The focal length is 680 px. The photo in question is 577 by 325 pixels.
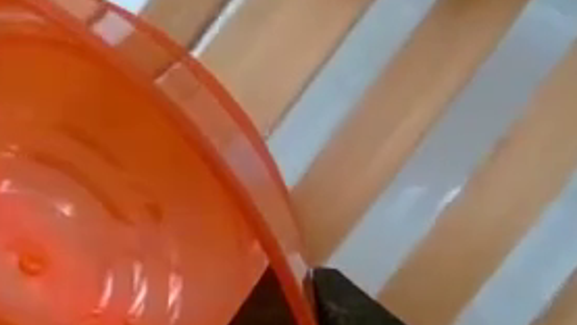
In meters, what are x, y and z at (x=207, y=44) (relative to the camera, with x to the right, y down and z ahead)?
(-0.019, -0.027, 0.157)

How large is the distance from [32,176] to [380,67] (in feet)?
0.251

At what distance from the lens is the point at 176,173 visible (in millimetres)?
128

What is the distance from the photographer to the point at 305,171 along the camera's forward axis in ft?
0.477

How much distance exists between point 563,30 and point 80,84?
98 millimetres

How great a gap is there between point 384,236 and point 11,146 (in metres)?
0.079

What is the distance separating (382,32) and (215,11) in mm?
38

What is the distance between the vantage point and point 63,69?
12.7 cm

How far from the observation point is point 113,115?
0.128 metres

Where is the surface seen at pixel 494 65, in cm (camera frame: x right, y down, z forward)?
(4.2, -2.0, 14.4)

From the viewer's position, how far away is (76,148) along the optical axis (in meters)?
0.132

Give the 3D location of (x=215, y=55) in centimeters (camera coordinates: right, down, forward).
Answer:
(-1.7, -2.4, 15.5)

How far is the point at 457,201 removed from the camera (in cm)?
13.8

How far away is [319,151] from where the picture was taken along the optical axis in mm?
148

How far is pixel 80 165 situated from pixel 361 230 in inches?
2.35

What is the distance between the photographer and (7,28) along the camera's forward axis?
0.125 metres

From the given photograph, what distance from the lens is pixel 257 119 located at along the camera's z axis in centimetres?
15.0

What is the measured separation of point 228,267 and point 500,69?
7.0cm
